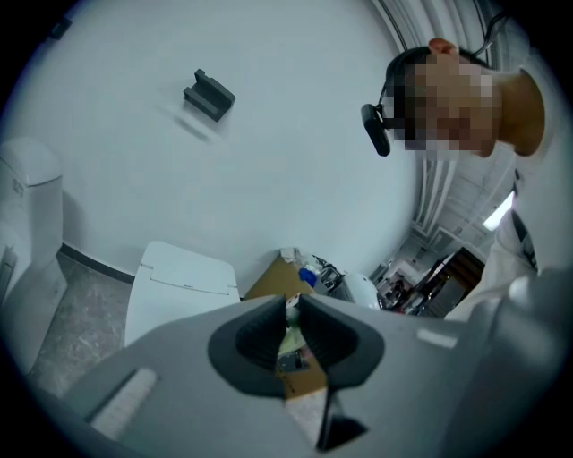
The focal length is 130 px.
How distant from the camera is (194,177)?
47.9 cm

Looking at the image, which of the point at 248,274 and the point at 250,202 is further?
the point at 248,274

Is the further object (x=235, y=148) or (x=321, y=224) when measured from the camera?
(x=321, y=224)

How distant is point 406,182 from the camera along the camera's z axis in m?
1.463

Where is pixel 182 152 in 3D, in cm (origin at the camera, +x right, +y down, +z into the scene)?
(-42.0, -30.1, 40.4)

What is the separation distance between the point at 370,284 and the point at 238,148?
3.399 feet

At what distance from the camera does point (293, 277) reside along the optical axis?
79.6cm

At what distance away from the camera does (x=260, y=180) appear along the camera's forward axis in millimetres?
627

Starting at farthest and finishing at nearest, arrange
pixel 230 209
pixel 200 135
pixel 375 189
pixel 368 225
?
1. pixel 368 225
2. pixel 375 189
3. pixel 230 209
4. pixel 200 135

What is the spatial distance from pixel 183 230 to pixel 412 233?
5.255 m

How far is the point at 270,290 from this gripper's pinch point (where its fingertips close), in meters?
0.856

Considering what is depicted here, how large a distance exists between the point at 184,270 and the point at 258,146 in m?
0.604

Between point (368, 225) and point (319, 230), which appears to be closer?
point (319, 230)

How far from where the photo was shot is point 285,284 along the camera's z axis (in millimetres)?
814

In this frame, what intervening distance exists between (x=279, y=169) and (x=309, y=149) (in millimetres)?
197

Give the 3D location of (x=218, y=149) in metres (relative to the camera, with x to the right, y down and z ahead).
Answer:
(-0.288, -0.326, 0.470)

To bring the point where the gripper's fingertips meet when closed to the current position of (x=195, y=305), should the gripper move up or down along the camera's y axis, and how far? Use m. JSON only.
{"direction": "down", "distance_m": 0.207}

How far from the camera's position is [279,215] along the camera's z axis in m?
0.789

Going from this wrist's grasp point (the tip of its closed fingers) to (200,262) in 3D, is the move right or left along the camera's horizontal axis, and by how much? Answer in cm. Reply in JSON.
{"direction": "left", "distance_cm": 40.0}

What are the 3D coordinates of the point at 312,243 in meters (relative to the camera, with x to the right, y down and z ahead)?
(0.194, 0.121, 1.090)

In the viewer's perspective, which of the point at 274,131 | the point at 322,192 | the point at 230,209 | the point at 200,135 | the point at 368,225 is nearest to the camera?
the point at 200,135

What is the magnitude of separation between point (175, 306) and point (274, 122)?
31.47 inches

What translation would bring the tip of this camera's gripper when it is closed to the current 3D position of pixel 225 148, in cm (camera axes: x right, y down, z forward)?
(-27.3, -38.7, 37.0)

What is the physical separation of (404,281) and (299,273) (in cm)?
485.6

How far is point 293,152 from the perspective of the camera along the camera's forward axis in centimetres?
62.3

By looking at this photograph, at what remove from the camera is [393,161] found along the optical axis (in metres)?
1.076

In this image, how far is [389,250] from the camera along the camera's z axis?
107.93 inches
